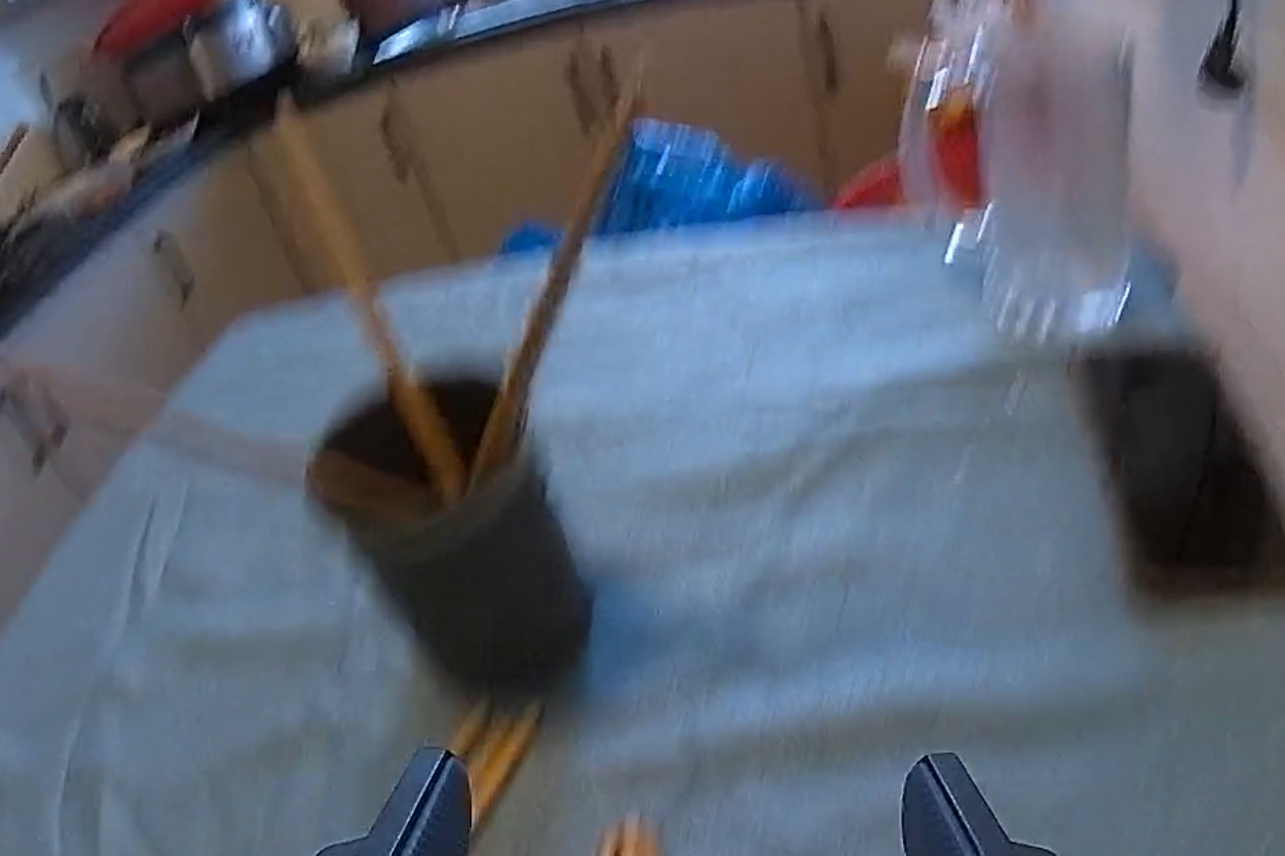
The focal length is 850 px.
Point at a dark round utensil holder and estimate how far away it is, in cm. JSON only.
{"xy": [480, 578], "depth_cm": 27.1}
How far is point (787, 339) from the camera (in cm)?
44.2
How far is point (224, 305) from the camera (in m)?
1.370
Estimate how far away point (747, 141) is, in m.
1.325
